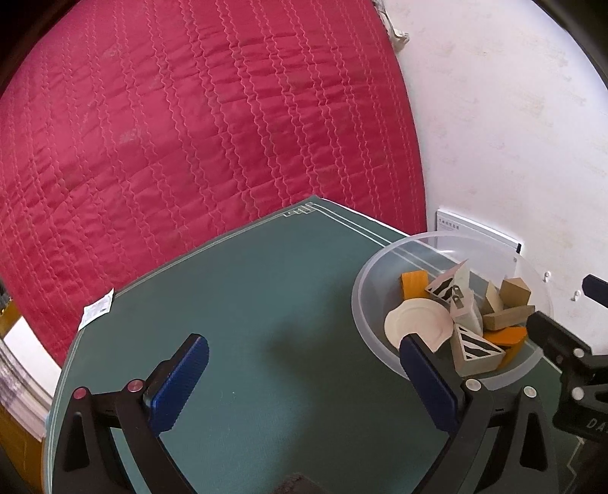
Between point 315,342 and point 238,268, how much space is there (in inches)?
9.33

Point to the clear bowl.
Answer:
(359, 300)

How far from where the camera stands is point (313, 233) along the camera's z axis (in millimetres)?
452

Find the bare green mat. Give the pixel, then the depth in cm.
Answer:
(247, 304), 32.5 cm

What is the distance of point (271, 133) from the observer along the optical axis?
0.56 meters

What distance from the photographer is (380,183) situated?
0.75 metres

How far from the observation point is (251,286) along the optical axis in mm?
360

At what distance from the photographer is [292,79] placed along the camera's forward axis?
507 mm

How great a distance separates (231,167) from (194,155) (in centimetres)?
10.8

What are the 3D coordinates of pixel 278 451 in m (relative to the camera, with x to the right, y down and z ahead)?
(-0.023, 0.152, 0.150)

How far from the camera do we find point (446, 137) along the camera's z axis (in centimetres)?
63.9

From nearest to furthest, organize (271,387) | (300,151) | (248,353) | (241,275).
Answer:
1. (271,387)
2. (248,353)
3. (241,275)
4. (300,151)

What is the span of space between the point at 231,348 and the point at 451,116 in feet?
2.98

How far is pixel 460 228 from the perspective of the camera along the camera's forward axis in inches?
30.55

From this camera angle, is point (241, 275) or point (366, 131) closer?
point (241, 275)

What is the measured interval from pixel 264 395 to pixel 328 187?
61.8 cm

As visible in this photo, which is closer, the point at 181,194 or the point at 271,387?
the point at 271,387

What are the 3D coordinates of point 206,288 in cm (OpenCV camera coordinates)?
(-17.7, 3.8, 38.8)

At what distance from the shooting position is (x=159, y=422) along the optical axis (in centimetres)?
5.5
